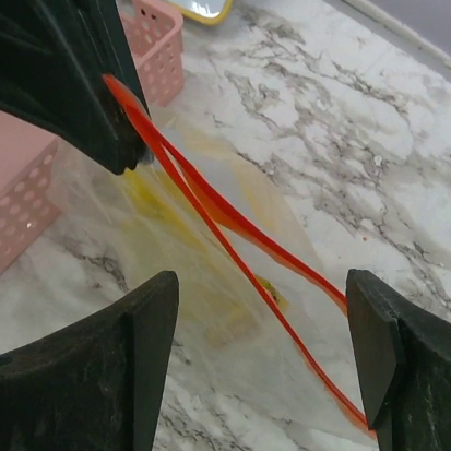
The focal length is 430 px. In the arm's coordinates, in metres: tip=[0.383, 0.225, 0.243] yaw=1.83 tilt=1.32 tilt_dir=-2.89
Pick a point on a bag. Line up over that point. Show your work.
Bag: pixel (263, 333)
Going straight down, the gripper lands at: (253, 363)
Offset right in the picture ~ 0.008 m
Offset up in the picture ~ 0.025 m
Picture right, in the arm's axes = (cos(yaw), sin(yaw)) = (cos(1.83), sin(1.83)) = (-0.256, 0.967)
Picture up, in the arm's axes = (-sin(yaw), cos(yaw)) = (-0.967, -0.256)
Move = offset right * picture right + offset up * picture up = 0.008 * (-0.256, 0.967) + 0.025 * (-0.967, -0.256) = (-0.026, 0.001) m
Goal = tip + move = (0.383, 0.225) + (-0.026, 0.001) = (0.357, 0.226) m
Distance to move = sqrt((-0.026)**2 + 0.001**2) = 0.026 m
Lined up to begin with (within 0.02 m)? 0.026 >= 0.02, so no
